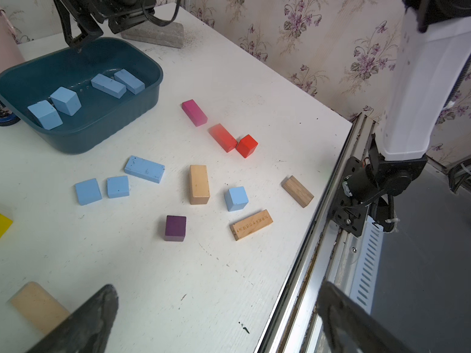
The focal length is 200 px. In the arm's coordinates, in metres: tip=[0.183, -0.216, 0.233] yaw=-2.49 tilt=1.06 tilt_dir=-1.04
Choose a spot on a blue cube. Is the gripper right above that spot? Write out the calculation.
Blue cube: at (235, 196)
Where the gripper would land: (184, 310)
Error right in the picture ~ 0.070 m
Error up in the picture ~ 0.158 m
Picture right, in the arm's axes = (cos(yaw), sin(yaw)) = (cos(-2.49), sin(-2.49)) = (-0.795, -0.606)
Picture up, in the arm's axes = (-sin(yaw), cos(yaw)) = (0.606, -0.795)
Move = error right * picture right + error up * picture up = 0.070 * (-0.795, -0.606) + 0.158 * (0.606, -0.795) = (0.040, -0.168) m
Target = tip + move = (0.183, -0.216) + (0.040, -0.168) = (0.223, -0.384) m
Distance to move = sqrt(0.040**2 + (-0.168)**2) = 0.173 m
Lined up (within 0.02 m)? 0.173 >= 0.02, so no
